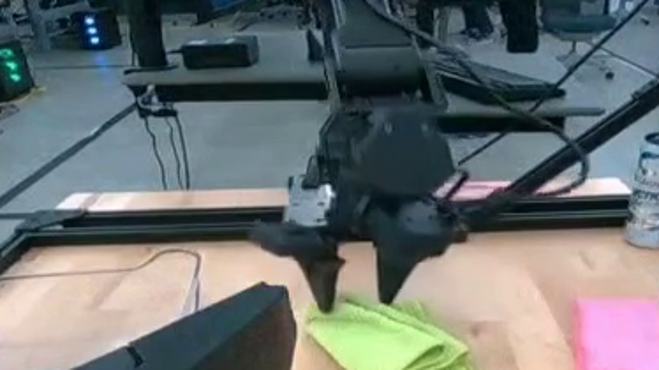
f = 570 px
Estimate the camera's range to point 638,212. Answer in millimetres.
598 millimetres

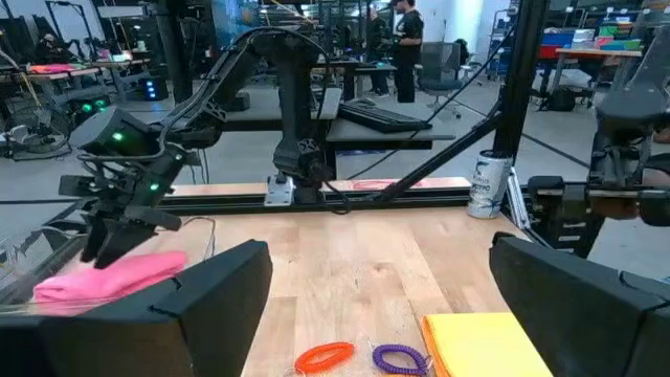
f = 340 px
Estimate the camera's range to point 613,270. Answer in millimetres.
71 millimetres

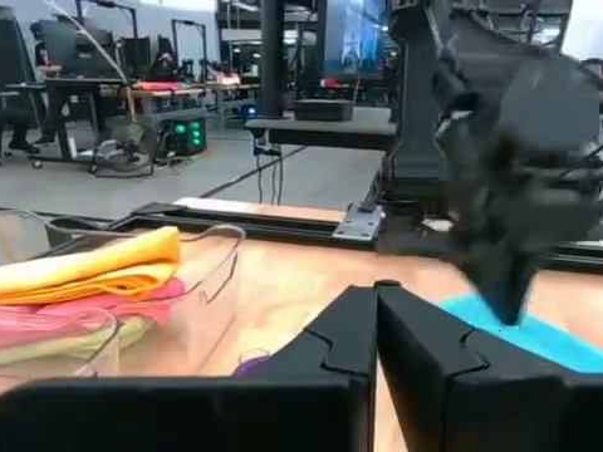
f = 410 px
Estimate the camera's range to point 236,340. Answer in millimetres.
370 millimetres

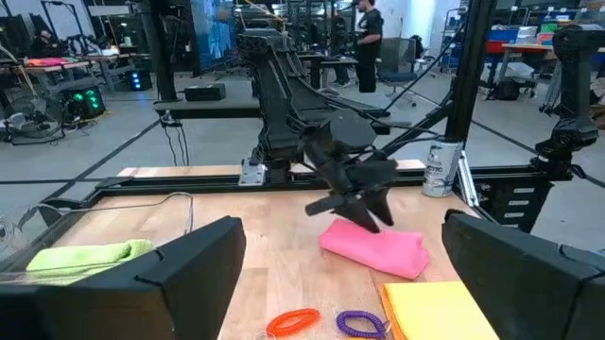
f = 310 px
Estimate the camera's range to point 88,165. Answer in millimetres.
2546 millimetres

